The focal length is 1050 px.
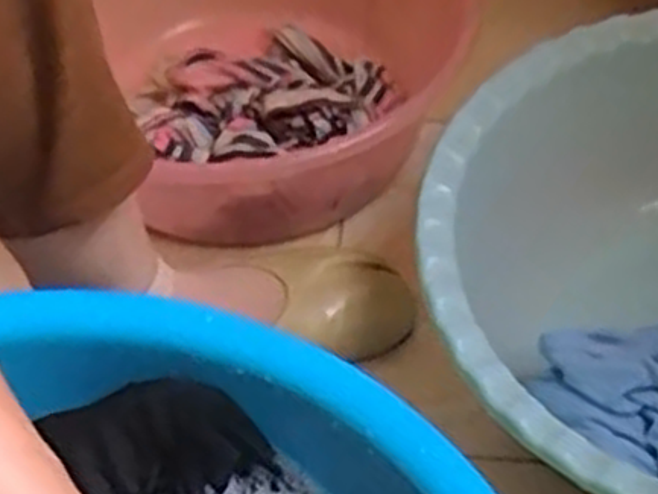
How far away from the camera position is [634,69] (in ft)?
2.345

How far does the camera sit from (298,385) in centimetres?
50.4

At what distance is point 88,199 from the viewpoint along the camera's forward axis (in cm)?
54.0

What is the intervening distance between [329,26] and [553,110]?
0.271m

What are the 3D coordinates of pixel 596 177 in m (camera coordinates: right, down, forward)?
(0.187, -0.048, 0.729)

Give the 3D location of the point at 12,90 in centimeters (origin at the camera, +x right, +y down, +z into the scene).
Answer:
(-13.7, -6.8, 47.0)

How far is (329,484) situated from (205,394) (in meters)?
0.077

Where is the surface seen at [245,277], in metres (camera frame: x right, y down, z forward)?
(-0.055, 0.021, 0.703)

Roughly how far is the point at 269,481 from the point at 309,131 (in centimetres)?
30.8

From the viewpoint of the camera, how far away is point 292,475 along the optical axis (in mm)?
539

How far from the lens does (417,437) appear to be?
47.4cm

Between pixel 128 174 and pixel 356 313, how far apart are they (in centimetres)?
22.8

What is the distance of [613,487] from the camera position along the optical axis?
0.504m

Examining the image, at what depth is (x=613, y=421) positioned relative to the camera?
1.899 ft

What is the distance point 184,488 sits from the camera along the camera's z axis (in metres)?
0.533

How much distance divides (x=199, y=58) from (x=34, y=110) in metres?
0.342

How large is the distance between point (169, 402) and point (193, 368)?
0.021 metres

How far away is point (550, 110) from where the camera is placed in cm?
73.2
